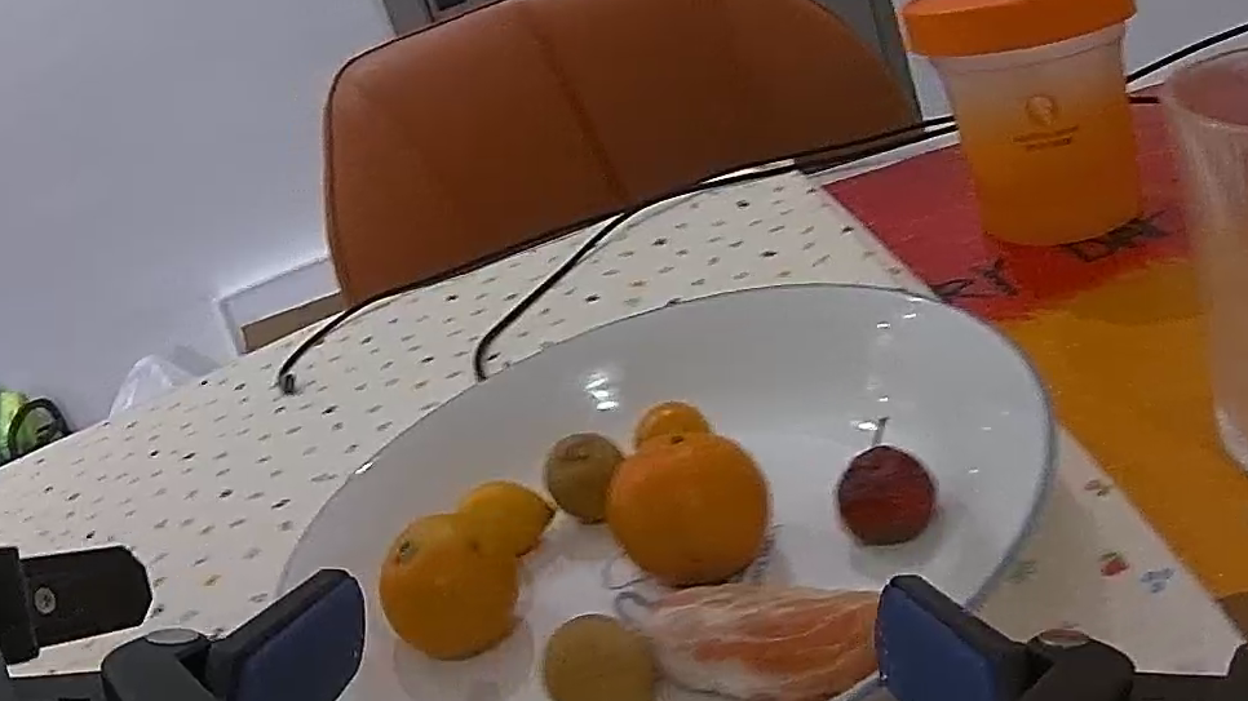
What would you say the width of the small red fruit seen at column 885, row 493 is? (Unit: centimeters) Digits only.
2.5
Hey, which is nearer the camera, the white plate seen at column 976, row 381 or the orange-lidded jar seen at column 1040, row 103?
white plate
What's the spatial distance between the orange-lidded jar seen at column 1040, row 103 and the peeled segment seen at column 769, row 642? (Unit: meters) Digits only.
0.259
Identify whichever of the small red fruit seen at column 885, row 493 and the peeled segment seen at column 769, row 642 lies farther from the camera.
small red fruit
